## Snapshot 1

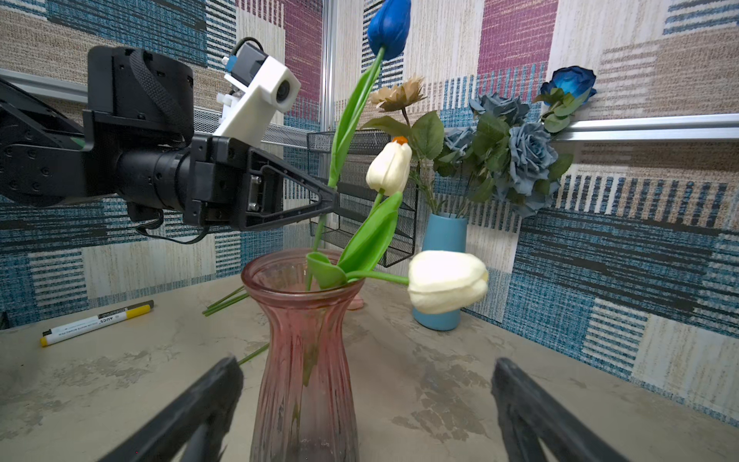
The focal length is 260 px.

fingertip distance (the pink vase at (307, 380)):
12.8 cm
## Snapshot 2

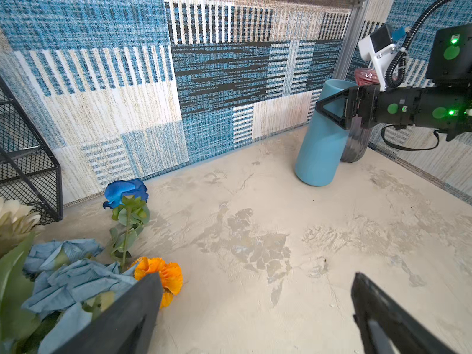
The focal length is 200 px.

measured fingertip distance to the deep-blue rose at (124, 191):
34.0 cm
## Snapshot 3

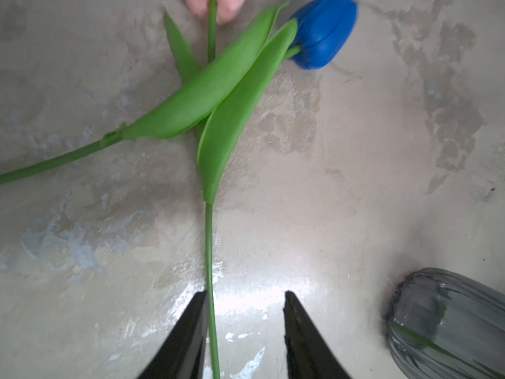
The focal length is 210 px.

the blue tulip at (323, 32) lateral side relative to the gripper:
right
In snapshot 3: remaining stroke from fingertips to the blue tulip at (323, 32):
9.3 cm
